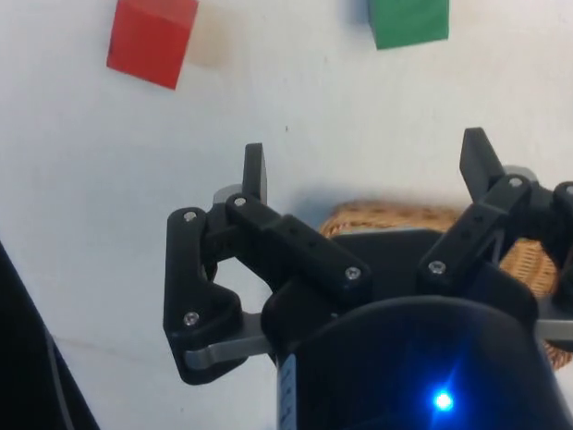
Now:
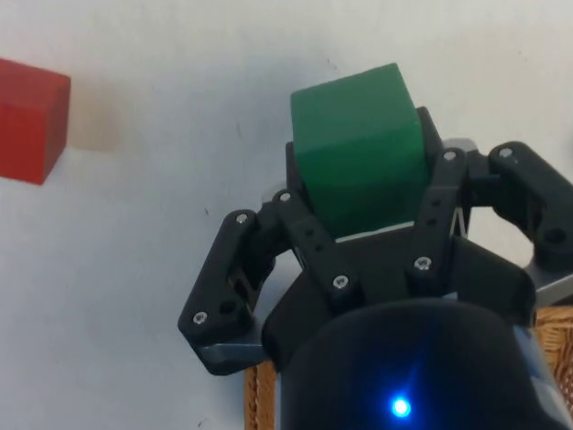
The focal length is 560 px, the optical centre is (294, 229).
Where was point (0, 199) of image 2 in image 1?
[119, 100]
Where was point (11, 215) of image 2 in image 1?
[125, 115]
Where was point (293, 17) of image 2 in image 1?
out of view
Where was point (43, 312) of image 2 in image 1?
[134, 202]
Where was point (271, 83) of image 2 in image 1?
[360, 23]
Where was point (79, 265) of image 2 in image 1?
[172, 165]
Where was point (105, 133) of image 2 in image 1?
[217, 52]
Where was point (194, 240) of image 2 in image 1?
[271, 152]
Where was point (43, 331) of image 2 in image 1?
[130, 219]
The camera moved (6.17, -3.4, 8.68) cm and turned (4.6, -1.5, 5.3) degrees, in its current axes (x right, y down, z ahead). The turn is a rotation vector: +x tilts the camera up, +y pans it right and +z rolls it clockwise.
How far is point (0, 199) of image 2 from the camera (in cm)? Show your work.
Same point in image 1: (119, 100)
Lens distortion: small
Corrected for the turn = (119, 100) rotated by (-4.6, 1.5, -5.3) degrees = (128, 163)
Disparity in x = 128 - 0 = 128 px
Pixels from centre = 128 - 294 = -166 px
Depth = (focal length · move right - pixels from centre · move ahead) / disparity = (560 · 6.17 - (-166) · 8.68) / 128 = (3455.2 - (-1440.88)) / 128 = 4896.08 / 128 = 38.3 cm
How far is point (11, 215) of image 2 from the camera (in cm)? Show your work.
Same point in image 1: (125, 115)
Lens distortion: small
Corrected for the turn = (125, 115) rotated by (-4.6, 1.5, -5.3) degrees = (135, 177)
Disparity in x = 135 - 11 = 124 px
Pixels from centre = 135 - 294 = -159 px
Depth = (focal length · move right - pixels from centre · move ahead) / disparity = (560 · 6.17 - (-159) · 8.68) / 124 = (3455.2 - (-1380.12)) / 124 = 4835.32 / 124 = 39.0 cm
